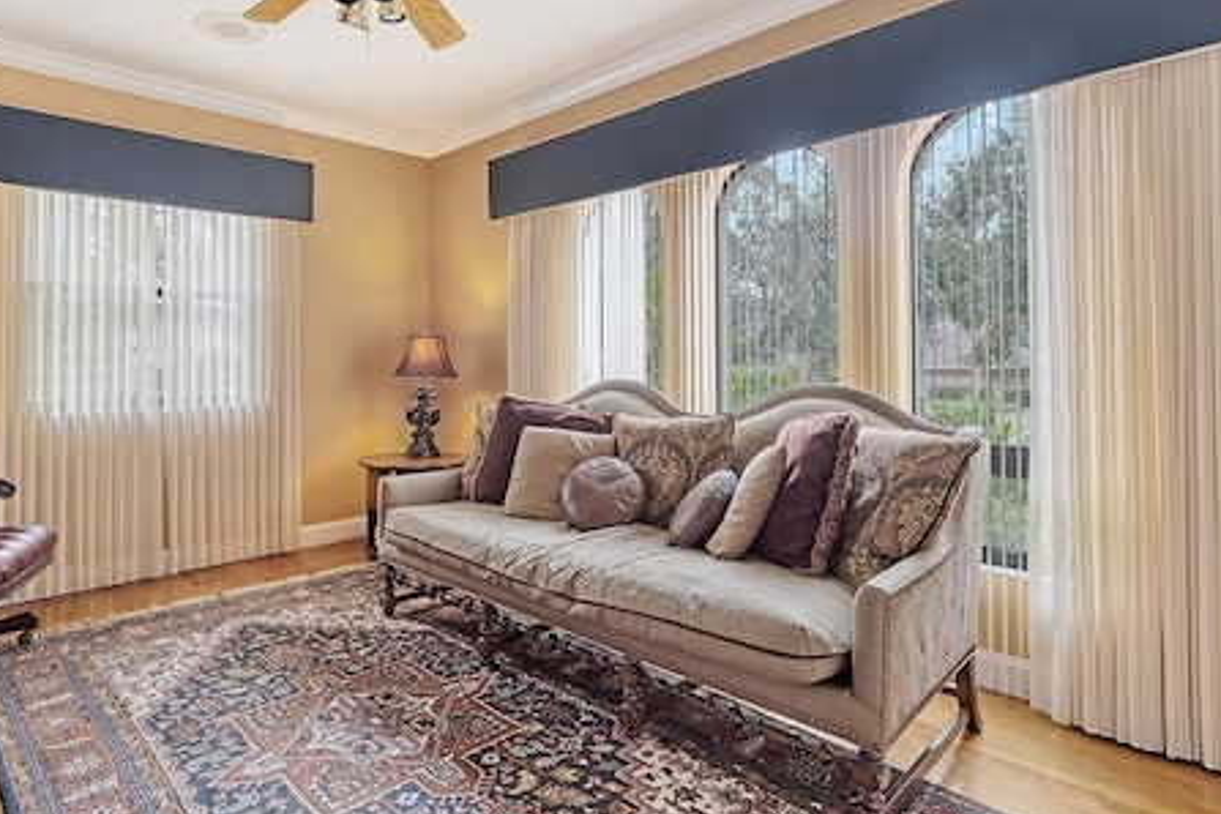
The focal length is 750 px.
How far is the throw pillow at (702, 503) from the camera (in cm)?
264.3
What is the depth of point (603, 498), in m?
2.969
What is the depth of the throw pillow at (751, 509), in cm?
250.6
